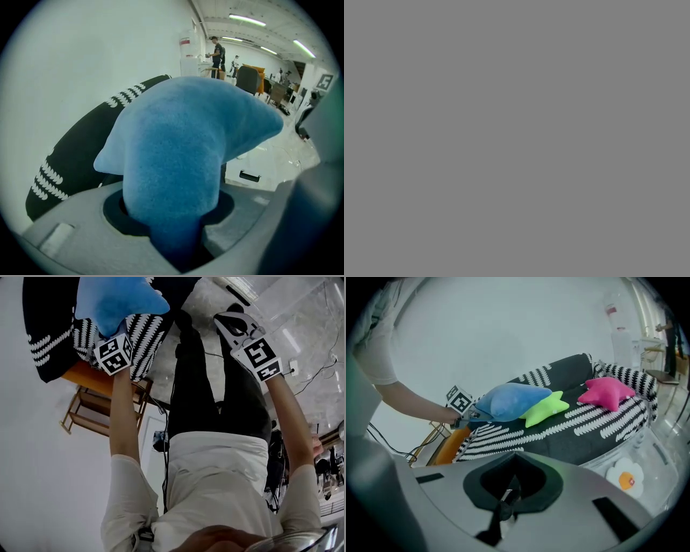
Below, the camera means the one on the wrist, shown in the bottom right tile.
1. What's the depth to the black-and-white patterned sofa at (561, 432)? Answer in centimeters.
Its depth is about 40.0 cm.
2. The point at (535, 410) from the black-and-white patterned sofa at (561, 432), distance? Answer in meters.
The distance is about 0.196 m.
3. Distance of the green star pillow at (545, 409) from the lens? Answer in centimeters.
It's 46.4 cm away.
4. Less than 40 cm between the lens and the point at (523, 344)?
No.
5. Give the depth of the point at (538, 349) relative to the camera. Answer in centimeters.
Its depth is about 63.4 cm.
